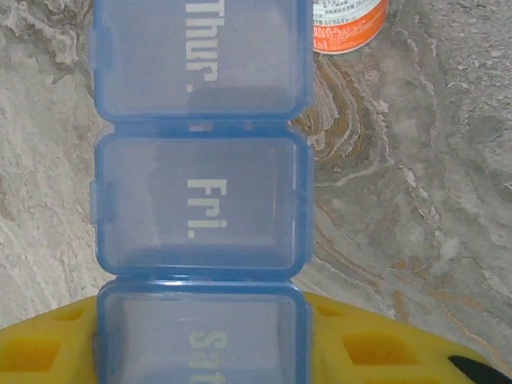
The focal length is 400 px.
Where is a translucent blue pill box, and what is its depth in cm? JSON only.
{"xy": [181, 344], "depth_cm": 7.2}
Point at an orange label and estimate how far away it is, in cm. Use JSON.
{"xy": [345, 38], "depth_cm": 17.5}
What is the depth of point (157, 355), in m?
0.07
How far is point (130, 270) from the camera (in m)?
0.07
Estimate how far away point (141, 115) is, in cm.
7.3
